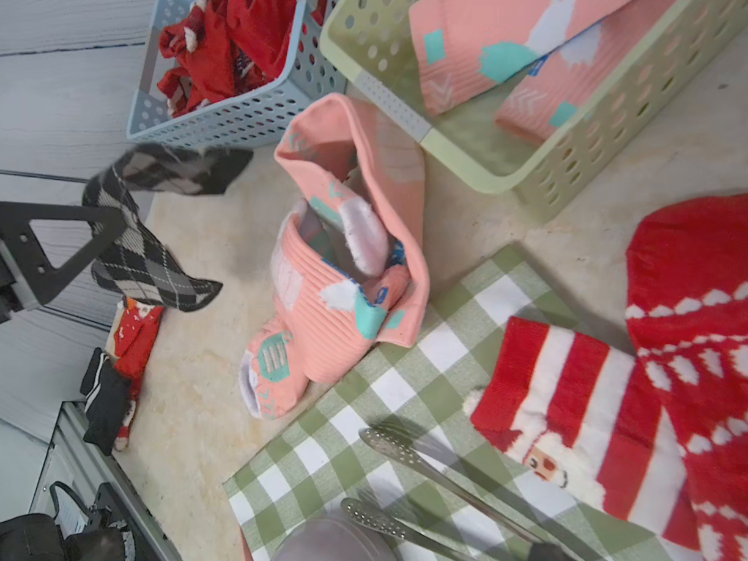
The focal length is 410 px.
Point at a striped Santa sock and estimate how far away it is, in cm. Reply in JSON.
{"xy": [569, 410], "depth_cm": 22.2}
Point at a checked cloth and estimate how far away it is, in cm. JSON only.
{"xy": [312, 467], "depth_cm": 34.5}
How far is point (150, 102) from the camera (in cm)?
51.5
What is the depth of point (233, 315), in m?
0.458
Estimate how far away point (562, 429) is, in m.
0.223
